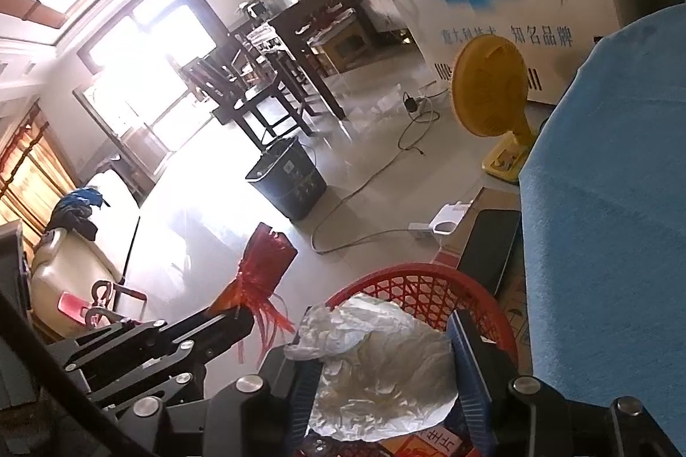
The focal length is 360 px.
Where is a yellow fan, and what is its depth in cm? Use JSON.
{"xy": [487, 80], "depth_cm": 97.8}
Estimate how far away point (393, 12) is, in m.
2.581
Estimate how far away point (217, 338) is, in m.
0.163
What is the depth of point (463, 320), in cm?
10.6
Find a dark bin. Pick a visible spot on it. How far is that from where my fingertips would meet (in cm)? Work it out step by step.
Where the fingertips would meet: pixel (385, 319), depth ≈ 12.9 cm
Dark bin: pixel (287, 177), depth ≈ 151.6 cm
Forward = object depth − fingertip depth = 151.6 − 12.9 = 138.7 cm
Right of the fingertips ≈ -41.6 cm
Down from the fingertips ≈ -22.5 cm
Distance = √(forward² + right² + down²) = √(138.7² + (-41.6)² + (-22.5)²) = 146.5 cm
